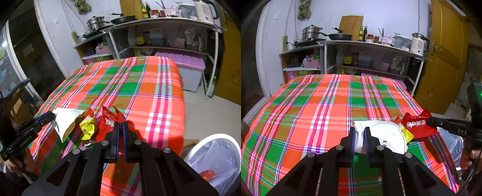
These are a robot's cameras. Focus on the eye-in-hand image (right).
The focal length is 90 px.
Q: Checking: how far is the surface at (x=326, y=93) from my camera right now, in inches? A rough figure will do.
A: 12 inches.
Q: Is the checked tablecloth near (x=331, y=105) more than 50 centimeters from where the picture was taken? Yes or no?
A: No.
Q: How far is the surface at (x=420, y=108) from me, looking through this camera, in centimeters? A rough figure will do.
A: 30 centimeters.
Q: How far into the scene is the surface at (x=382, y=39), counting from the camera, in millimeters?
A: 801 millimeters.
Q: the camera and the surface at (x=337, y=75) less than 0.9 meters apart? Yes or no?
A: Yes.
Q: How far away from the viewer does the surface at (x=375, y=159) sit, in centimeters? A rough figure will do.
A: 7 centimeters.
